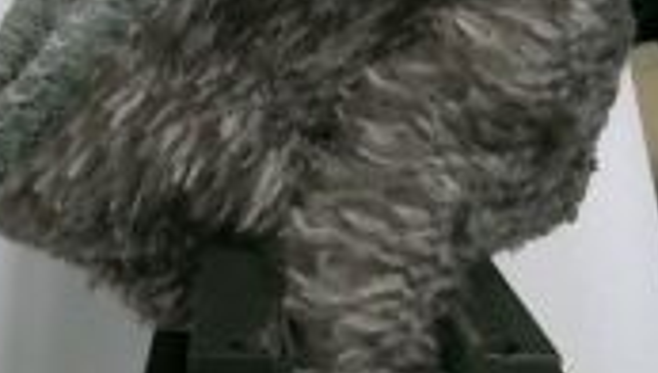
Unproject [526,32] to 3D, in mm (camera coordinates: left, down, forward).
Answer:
(-20, -16, 87)

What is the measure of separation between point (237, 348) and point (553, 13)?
0.046 metres

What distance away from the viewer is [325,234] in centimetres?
8.7

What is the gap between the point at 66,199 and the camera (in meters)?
0.088

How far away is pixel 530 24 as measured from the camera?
87mm

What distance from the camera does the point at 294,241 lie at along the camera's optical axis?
8.8 centimetres

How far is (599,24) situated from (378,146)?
2.6 cm

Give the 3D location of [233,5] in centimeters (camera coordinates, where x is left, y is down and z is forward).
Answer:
(1.0, -1.8, 8.2)

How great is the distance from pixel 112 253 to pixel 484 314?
4.2 centimetres

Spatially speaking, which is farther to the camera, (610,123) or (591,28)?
(610,123)

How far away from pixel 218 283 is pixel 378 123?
0.024 metres

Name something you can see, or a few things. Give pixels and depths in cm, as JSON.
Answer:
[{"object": "sock", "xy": [313, 100], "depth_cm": 9.1}]

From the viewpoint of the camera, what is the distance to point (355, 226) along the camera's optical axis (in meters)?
0.086

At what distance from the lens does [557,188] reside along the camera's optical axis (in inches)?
3.80

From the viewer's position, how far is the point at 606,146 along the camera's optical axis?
24.7cm

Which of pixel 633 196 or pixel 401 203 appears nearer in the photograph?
pixel 401 203

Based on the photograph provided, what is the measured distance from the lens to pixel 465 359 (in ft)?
0.258

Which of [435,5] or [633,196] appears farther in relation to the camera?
[633,196]
